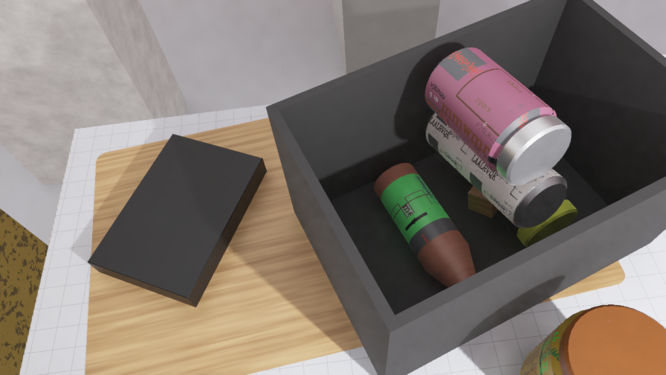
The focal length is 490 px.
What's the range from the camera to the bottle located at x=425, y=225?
About 460 millimetres.
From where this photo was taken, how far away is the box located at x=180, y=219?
It's roughly 507 millimetres from the lens.
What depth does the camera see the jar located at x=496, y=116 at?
Close to 354 millimetres.
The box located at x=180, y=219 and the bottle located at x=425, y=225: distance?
They're about 248 millimetres apart.
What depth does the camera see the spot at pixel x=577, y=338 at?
It's about 335 millimetres away.
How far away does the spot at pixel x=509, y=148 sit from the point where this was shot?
It's 346 millimetres away.
